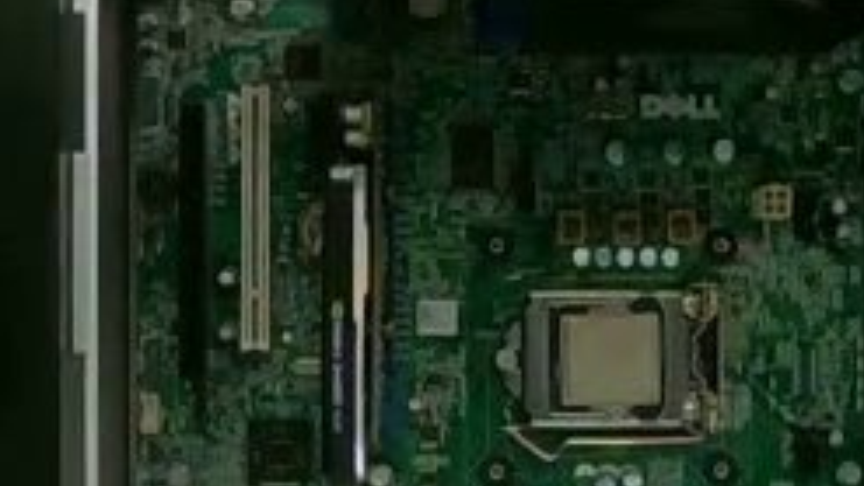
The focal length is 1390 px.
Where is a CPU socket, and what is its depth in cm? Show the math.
Position in the image: (620, 361)
Edge pixels: (522, 361), (718, 361)
Size in pixels = 718 - 522 = 196 px
Actual size: about 6.5 cm
Depth = focal length * actual size / size in pixels = 1390 * 6.5 / 196 = 46.1 cm
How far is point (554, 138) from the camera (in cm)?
45.9
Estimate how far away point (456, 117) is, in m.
0.459
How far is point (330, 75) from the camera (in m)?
0.457
